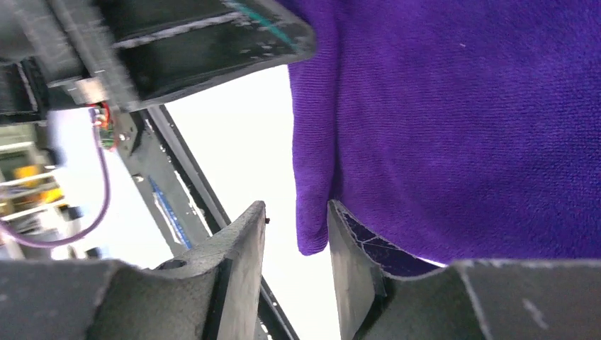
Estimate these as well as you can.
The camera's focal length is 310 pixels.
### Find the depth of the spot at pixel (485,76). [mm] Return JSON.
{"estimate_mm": 112}

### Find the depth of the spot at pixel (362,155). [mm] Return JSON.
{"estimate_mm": 154}

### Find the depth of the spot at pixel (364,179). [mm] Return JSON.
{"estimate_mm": 158}

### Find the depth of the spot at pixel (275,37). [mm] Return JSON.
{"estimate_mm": 130}

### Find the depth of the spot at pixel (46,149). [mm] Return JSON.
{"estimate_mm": 724}

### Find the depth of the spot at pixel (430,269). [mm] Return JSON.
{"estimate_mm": 67}

